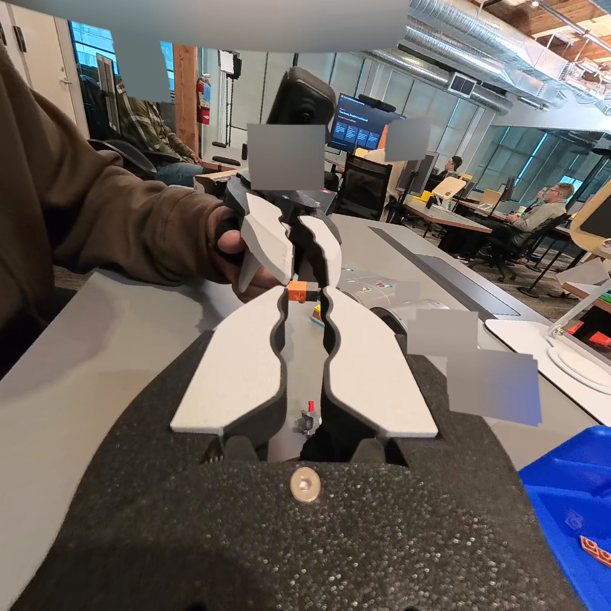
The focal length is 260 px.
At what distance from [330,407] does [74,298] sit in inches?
12.15

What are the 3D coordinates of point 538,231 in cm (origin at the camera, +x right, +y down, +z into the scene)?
(276.3, -87.4, 304.3)

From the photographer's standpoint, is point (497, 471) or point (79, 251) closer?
point (497, 471)

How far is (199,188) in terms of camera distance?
19.10 inches

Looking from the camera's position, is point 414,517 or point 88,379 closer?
point 414,517

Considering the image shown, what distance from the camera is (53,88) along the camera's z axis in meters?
2.562

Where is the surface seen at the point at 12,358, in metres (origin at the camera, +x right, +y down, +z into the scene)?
(-0.251, 0.045, 0.220)

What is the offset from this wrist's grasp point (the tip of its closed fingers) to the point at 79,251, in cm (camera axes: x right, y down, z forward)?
(-26.7, -5.5, 15.8)

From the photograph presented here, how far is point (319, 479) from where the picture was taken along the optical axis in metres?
0.051

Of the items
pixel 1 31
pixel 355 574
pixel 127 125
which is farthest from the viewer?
pixel 1 31

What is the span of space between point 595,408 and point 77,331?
1.833 feet

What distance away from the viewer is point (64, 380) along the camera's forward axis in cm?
19.1

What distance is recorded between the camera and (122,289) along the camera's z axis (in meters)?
0.289

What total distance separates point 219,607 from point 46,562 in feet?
0.104

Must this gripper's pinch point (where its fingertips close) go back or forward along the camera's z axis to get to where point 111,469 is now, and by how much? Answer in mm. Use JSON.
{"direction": "back", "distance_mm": 90}

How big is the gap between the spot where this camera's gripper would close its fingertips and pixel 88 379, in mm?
185

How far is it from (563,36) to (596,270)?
3753 mm

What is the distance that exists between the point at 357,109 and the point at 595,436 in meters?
6.150

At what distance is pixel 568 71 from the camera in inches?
164.56

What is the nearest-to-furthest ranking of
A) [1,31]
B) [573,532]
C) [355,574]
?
[355,574], [573,532], [1,31]

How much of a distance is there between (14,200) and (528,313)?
76.1 cm

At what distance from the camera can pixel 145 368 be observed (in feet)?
0.704

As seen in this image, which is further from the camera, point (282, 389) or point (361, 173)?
point (361, 173)

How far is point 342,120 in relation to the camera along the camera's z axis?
15.191 ft

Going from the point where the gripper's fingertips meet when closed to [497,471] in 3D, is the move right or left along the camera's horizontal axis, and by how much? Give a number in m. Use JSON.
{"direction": "right", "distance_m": 0.043}

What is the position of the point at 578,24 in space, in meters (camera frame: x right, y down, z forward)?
(3.719, -3.832, 3.493)

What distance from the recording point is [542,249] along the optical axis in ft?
16.297
